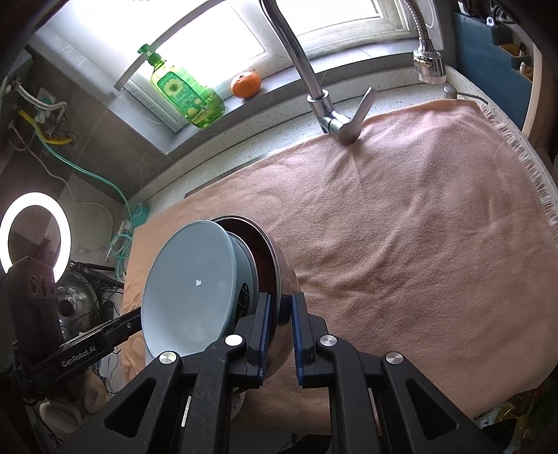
Operator: camera to pixel x=291, y=285 distance pls
Roughly is fine.
Robot: 13 cm
Operator: How much distance separates the camera from pixel x=419, y=194? Roughly is fine.
Robot: 22 cm
Operator: Is it pixel x=370, y=176 or pixel x=332, y=377 that's farther from the camera?
Robot: pixel x=370, y=176
Operator: closest to cam between pixel x=354, y=123 and pixel x=255, y=241?
Robot: pixel x=255, y=241
Operator: How far does the camera sit from pixel x=399, y=83? Roughly is fine.
Robot: 34 cm
Operator: Determine the distance from pixel x=291, y=285 to pixel x=370, y=176. Roughly is fine.
Robot: 21 cm
Operator: Give the 3D distance separating pixel x=354, y=123 and pixel x=255, y=241. Roughly is fine.
Robot: 25 cm
Operator: Q: distance between pixel x=332, y=377 and pixel x=399, y=83? Roughly is fine.
Robot: 55 cm
